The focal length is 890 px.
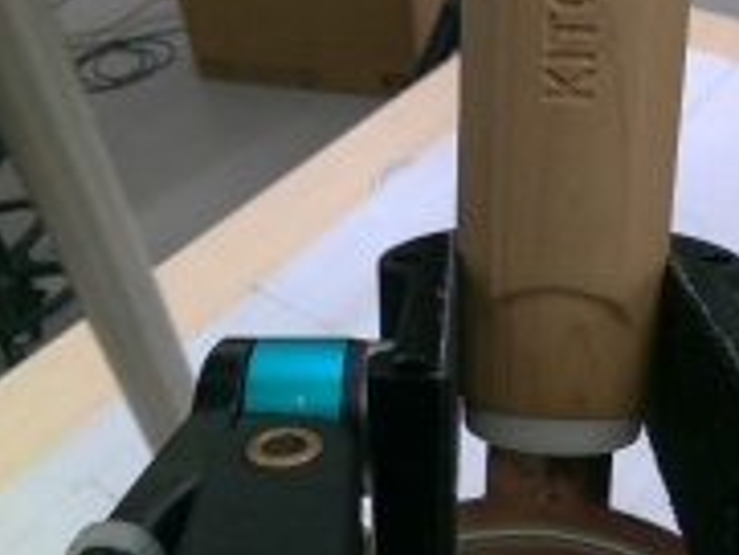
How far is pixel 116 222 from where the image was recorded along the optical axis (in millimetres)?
202

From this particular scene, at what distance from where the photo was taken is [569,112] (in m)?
0.080

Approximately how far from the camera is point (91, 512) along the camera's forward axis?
1.415 feet

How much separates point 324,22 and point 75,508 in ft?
4.825

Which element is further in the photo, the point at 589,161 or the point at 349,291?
the point at 349,291

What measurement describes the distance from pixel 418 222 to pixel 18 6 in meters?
0.405

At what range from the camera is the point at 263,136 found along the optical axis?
1805 mm

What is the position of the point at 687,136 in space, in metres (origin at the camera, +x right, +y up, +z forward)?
(0.224, 0.099, 0.601)

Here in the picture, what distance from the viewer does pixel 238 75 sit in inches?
76.73

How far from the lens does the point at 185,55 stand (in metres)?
2.074

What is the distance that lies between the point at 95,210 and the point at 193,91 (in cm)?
183.4

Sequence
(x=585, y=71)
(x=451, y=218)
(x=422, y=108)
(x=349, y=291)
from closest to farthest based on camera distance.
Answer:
(x=585, y=71), (x=349, y=291), (x=451, y=218), (x=422, y=108)

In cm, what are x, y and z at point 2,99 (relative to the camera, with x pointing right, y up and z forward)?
(-7.0, 3.5, 18.0)

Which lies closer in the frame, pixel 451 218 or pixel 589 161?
pixel 589 161

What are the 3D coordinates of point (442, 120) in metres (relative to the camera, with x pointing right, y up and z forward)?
(0.056, 0.116, 0.649)

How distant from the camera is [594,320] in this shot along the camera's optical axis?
0.081m

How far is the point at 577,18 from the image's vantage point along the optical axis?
0.079 meters

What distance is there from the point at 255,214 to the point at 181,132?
131.2 cm

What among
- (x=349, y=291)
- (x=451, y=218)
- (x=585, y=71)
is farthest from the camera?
(x=451, y=218)

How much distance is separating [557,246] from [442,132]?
566 mm

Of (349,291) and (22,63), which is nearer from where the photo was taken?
(22,63)

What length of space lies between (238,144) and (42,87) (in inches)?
64.42

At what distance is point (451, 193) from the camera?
22.93 inches
